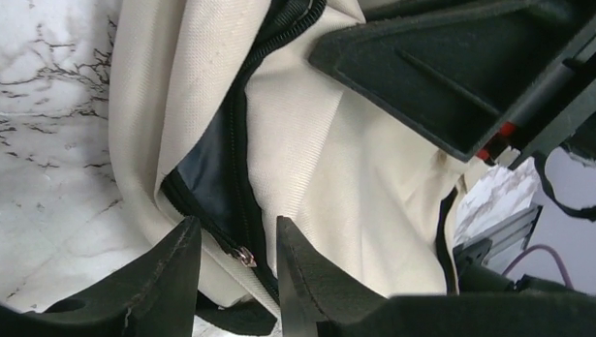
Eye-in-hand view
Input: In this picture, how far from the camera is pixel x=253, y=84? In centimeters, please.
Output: 17.2 cm
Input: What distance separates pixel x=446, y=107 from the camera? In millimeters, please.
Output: 183 mm
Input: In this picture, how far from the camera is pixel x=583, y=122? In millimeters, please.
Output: 185 mm
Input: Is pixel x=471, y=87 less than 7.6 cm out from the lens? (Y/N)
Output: N
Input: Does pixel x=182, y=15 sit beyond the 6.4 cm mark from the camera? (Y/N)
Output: Y
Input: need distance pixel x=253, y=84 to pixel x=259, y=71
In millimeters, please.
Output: 7 mm
